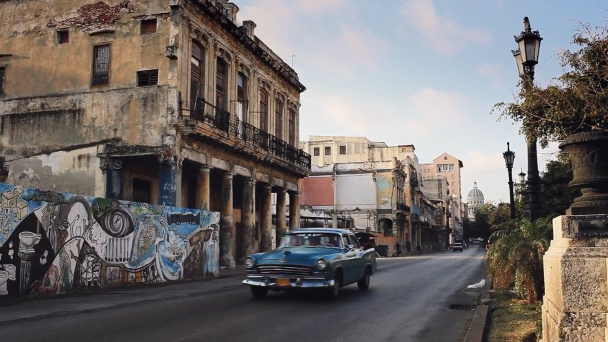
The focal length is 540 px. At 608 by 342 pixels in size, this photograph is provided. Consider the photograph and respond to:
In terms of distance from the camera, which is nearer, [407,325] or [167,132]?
[407,325]

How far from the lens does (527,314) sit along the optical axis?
9.12 m

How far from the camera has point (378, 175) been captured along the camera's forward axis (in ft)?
195

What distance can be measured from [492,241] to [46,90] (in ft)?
64.1

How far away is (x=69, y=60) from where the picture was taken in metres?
23.1

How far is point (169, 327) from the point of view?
26.1ft

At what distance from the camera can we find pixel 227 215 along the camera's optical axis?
85.1 feet

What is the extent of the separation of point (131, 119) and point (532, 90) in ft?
51.8

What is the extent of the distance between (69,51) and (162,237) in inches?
418

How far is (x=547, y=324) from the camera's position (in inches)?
216

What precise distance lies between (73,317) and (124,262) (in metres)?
6.79

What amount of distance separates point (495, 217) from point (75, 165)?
47.5 m

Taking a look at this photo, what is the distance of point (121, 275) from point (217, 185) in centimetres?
1475

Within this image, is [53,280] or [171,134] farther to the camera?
[171,134]

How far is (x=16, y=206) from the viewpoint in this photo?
12125mm

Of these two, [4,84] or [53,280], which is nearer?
[53,280]

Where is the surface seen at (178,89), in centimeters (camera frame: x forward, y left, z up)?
(2175, 502, 325)

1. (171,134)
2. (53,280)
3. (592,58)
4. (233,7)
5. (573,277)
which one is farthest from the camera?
(233,7)

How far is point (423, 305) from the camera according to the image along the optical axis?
11469mm

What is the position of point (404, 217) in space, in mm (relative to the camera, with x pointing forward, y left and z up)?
(65125, -12001, -5548)

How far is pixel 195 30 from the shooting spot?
23.2m

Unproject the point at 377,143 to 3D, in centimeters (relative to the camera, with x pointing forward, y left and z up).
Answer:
(7988, -1079, 408)

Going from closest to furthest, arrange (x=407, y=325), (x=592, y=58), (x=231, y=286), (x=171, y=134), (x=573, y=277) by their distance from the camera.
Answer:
(x=573, y=277) < (x=407, y=325) < (x=592, y=58) < (x=231, y=286) < (x=171, y=134)
